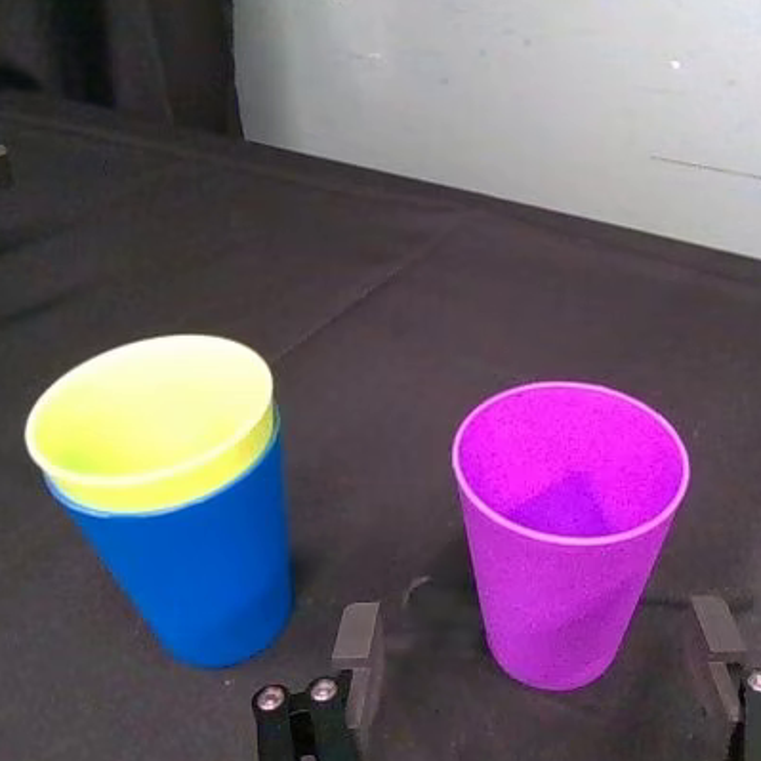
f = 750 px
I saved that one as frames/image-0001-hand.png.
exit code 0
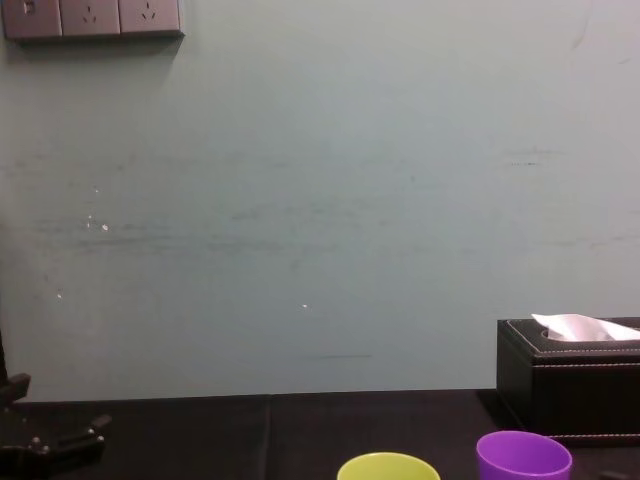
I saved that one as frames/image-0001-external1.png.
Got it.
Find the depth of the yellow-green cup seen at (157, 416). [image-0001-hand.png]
I'd say 234mm.
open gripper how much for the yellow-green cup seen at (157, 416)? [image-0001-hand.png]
The yellow-green cup seen at (157, 416): about 58mm.
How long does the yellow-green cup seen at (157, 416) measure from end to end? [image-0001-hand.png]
I'd put the yellow-green cup seen at (157, 416) at 99mm.
